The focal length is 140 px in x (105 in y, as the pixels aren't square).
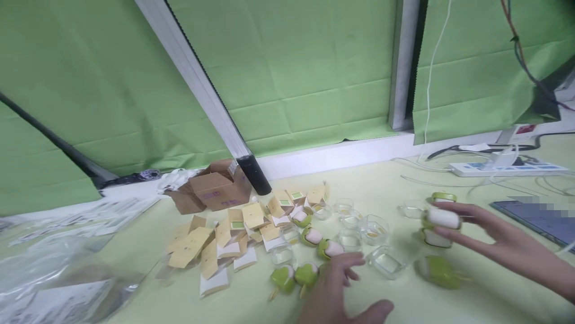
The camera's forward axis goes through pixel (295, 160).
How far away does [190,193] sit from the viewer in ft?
1.793

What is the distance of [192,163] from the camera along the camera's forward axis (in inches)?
32.13

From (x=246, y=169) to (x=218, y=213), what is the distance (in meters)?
0.250

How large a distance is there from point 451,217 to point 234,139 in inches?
28.25

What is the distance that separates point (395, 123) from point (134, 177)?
1280 mm

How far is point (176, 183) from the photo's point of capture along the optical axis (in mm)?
567

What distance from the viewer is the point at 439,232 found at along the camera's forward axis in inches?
8.33

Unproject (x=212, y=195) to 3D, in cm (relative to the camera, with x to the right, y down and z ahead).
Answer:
(-30.4, 17.3, 52.8)

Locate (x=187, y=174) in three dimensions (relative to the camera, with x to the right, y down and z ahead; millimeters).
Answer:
(-432, 72, 577)

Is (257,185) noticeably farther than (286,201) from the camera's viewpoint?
Yes

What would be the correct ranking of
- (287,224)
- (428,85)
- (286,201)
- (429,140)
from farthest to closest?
(429,140), (428,85), (286,201), (287,224)

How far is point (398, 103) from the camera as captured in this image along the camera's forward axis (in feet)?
1.980

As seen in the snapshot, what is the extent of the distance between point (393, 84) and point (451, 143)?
43.3 centimetres

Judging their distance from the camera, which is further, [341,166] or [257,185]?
[341,166]

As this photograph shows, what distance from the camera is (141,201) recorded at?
2.517ft

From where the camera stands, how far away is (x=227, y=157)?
29.97 inches

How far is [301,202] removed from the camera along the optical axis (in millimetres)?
463

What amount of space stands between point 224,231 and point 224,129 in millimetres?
509

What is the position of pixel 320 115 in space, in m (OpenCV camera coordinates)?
(0.113, -0.269, 0.645)

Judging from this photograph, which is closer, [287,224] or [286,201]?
[287,224]

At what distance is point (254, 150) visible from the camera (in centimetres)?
74.3

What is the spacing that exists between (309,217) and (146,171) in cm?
81.5

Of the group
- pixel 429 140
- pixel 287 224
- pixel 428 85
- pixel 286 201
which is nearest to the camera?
pixel 287 224
